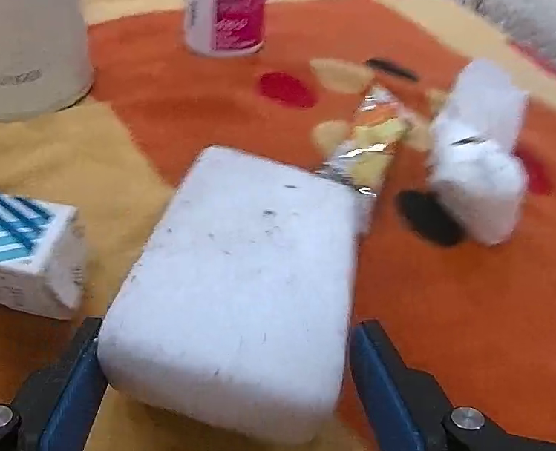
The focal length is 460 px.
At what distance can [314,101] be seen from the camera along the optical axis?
232 mm

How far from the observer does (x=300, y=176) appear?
0.470 feet

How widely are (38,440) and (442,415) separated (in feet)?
0.25

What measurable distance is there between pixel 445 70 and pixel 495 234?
0.494ft

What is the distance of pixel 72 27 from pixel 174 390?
178mm

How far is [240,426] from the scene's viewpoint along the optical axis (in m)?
0.10

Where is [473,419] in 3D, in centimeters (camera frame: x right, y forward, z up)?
(3.9, 7.7, -3.7)

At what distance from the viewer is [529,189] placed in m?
0.21

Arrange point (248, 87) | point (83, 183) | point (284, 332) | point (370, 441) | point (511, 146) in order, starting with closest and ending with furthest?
point (284, 332)
point (370, 441)
point (83, 183)
point (511, 146)
point (248, 87)

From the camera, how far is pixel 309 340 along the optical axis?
102 mm

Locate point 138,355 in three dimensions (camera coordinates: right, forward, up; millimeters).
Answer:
(-30, 94, -29)

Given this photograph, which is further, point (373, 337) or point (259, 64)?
point (259, 64)

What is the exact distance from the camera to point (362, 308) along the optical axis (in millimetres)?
155

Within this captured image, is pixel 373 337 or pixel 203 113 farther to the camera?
pixel 203 113

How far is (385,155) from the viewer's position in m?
0.19

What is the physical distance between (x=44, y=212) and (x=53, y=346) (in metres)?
0.04

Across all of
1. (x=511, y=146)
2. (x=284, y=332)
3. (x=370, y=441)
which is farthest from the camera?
(x=511, y=146)

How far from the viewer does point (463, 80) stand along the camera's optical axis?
197 millimetres

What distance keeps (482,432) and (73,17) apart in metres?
0.22

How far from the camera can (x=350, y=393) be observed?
0.13m

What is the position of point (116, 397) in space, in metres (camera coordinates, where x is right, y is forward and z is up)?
(-0.046, 0.122, -0.051)

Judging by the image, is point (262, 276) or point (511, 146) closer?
point (262, 276)
